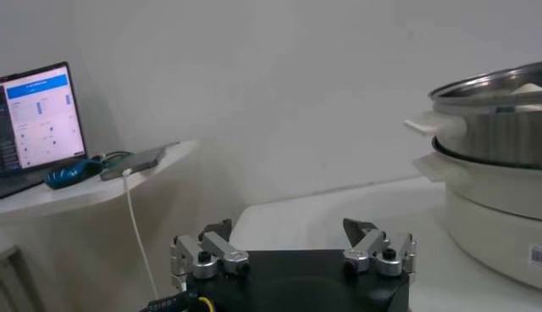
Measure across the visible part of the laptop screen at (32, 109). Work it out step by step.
True size ≈ 23.1 cm
Edge pixels: (25, 72), (44, 163)
Size in pixels = sqrt((44 - 25)^2 + (163 - 72)^2) = 93 px
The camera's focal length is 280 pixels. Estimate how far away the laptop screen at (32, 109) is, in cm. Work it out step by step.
Depth = focal length * true size / size in pixels = 280 * 23.1 / 93 = 69.5 cm
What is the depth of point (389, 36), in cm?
60.1
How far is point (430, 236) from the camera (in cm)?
43.7
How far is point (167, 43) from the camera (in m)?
0.686
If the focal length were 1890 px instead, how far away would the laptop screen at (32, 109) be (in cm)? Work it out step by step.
Depth = focal length * true size / size in pixels = 1890 * 23.1 / 93 = 469.5 cm
